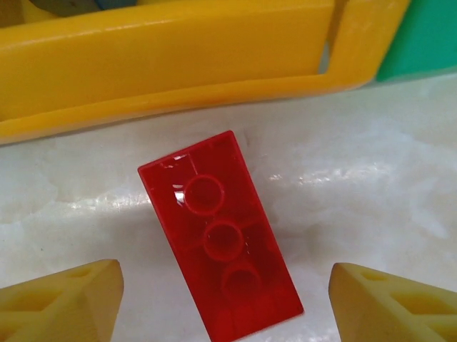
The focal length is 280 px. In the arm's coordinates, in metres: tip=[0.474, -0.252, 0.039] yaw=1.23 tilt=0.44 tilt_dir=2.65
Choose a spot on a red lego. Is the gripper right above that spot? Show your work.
Red lego: at (222, 236)
Spot straight below the gripper: (226, 275)
Error right in the image ~ -0.001 m
Error up in the image ~ 0.015 m
Image right, in the arm's axes = (cos(yaw), sin(yaw)) = (cos(1.23), sin(1.23)) = (0.334, 0.942)
Image up, in the arm's axes = (-sin(yaw), cos(yaw)) = (-0.942, 0.334)
Move = error right * image right + error up * image up = -0.001 * (0.334, 0.942) + 0.015 * (-0.942, 0.334) = (-0.014, 0.004) m
Goal = tip + move = (0.474, -0.252) + (-0.014, 0.004) = (0.460, -0.248) m
Length of the move = sqrt((-0.014)**2 + 0.004**2) = 0.015 m
Lined up (within 0.02 m)? 0.015 < 0.02, so yes
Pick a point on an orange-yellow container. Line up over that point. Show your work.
Orange-yellow container: at (165, 64)
Spot straight below the gripper: (226, 275)
Error right in the image ~ -0.017 m
Error up in the image ~ 0.062 m
Image right, in the arm's axes = (cos(yaw), sin(yaw)) = (cos(1.23), sin(1.23)) = (0.334, 0.942)
Image up, in the arm's axes = (-sin(yaw), cos(yaw)) = (-0.942, 0.334)
Move = error right * image right + error up * image up = -0.017 * (0.334, 0.942) + 0.062 * (-0.942, 0.334) = (-0.064, 0.005) m
Goal = tip + move = (0.474, -0.252) + (-0.064, 0.005) = (0.410, -0.247) m
Length of the move = sqrt((-0.064)**2 + 0.005**2) = 0.064 m
Lined up to begin with (within 0.02 m)? 0.064 >= 0.02, so no
